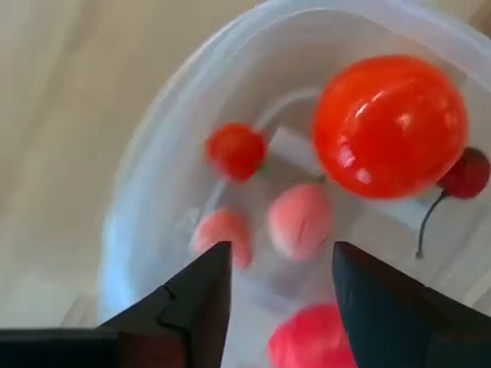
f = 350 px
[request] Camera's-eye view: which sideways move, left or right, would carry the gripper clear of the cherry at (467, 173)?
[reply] left
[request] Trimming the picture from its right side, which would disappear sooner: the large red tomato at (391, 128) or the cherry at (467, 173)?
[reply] the cherry
